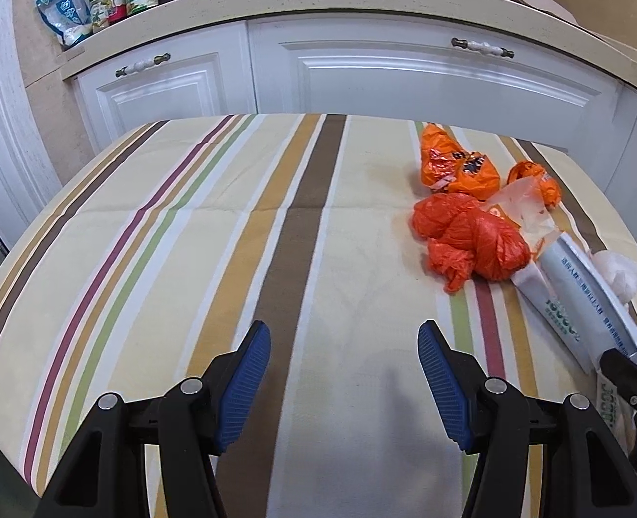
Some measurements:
### How far into the scene is point x=419, y=2, counting from the camera?
[A] 4 inches [B] 12 inches [C] 21 inches [D] 7 inches
B

### What's the range from the camera to the striped worktop near x=158, y=239?
[A] 18 inches [B] 10 inches
B

### Camera-to-point x=516, y=260 range?
[A] 6 inches [B] 2 inches [C] 1 inch [D] 3 inches
A

### What's the 3D distance point x=275, y=154 to point x=92, y=257?
[A] 9 inches [B] 5 inches [C] 3 inches [D] 16 inches
A

### Which is closer to where the photo was taken from, point x=92, y=257 or point x=576, y=117?
[A] point x=576, y=117 [B] point x=92, y=257
B

### Point x=469, y=198 — depth?
[A] 8 inches [B] 2 inches [C] 4 inches [D] 14 inches
A

### Along the viewing direction, how far away is point x=378, y=135?
[A] 43 inches [B] 8 inches [C] 14 inches [D] 24 inches
C

### What's the z-distance of point x=275, y=154 from the camera?
[A] 13 inches [B] 7 inches
A

